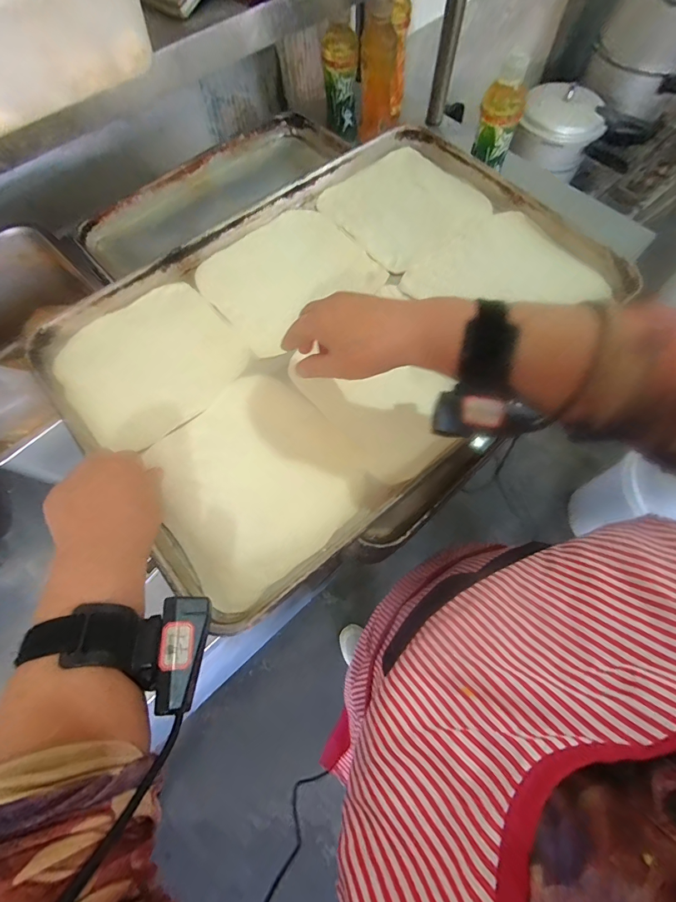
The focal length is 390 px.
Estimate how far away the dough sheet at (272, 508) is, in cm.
38.5
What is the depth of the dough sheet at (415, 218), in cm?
52.6
